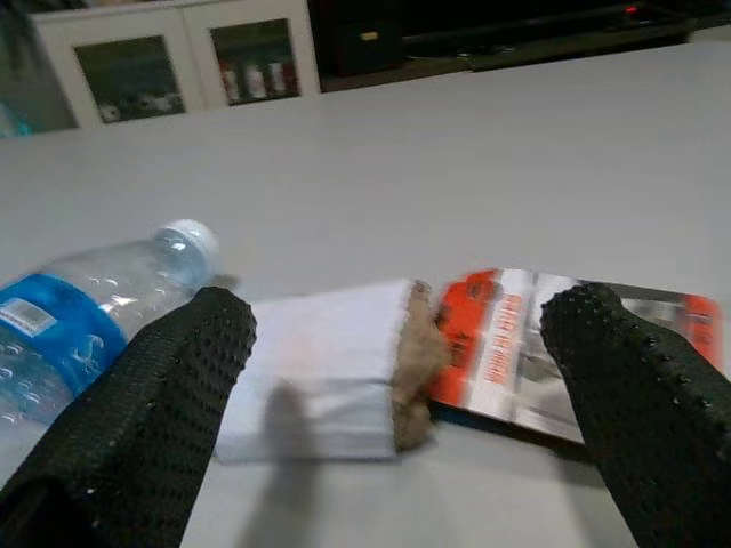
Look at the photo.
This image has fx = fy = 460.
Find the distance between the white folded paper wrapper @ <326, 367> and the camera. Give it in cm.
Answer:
Approximately 13.9cm.
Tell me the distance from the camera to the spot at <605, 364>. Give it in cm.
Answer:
Looks like 8.0cm.
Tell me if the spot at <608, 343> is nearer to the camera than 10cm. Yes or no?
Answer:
Yes
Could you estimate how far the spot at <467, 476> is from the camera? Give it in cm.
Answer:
13.0cm from the camera.
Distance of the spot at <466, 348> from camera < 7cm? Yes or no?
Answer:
No
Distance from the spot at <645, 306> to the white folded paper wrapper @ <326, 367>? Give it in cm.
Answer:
About 11.9cm.
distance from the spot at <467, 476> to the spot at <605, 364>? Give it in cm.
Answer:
It's about 6.8cm.
